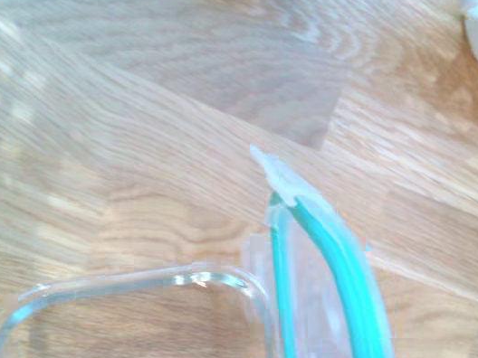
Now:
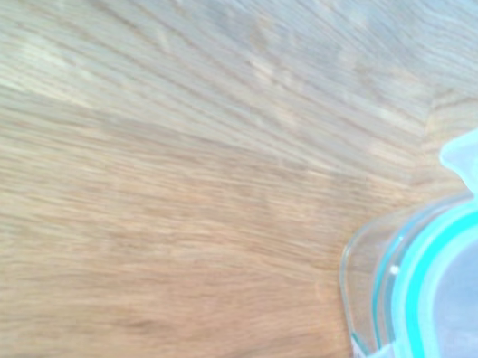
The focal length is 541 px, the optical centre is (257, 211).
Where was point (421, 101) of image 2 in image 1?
[97, 192]
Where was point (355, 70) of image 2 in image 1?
[18, 160]
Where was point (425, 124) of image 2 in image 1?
[102, 213]
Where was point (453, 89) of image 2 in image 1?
[135, 184]
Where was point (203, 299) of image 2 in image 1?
out of view
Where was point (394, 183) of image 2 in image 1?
[65, 264]
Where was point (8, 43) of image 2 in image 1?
out of view
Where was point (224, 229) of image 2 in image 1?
out of view
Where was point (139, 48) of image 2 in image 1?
out of view
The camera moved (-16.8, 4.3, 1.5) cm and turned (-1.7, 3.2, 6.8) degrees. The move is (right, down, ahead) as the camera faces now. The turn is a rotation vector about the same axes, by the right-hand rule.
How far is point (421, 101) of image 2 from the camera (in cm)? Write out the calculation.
Match in image 1: (97, 192)
Lens distortion: small
Corrected for the turn = (97, 192) rotated by (1.7, -3.2, -6.8) degrees = (61, 197)
Disparity in x = 61 - 421 = -360 px
Pixels from centre = 61 - 257 = -196 px
Depth = (focal length × move right - pixels from centre × move ahead) / disparity = (541 × (-16.8) - (-196) × 1.5) / (-360) = (-9088.8 - (-294)) / (-360) = -8794.8 / (-360) = 24.4 cm
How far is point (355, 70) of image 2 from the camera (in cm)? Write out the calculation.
Match in image 1: (18, 160)
Lens distortion: small
Corrected for the turn = (18, 160) rotated by (1.7, -3.2, -6.8) degrees = (-25, 174)
Disparity in x = -25 - 355 = -380 px
Pixels from centre = -25 - 257 = -282 px
Depth = (focal length × move right - pixels from centre × move ahead) / disparity = (541 × (-16.8) - (-282) × 1.5) / (-380) = (-9088.8 - (-423)) / (-380) = -8665.8 / (-380) = 22.8 cm
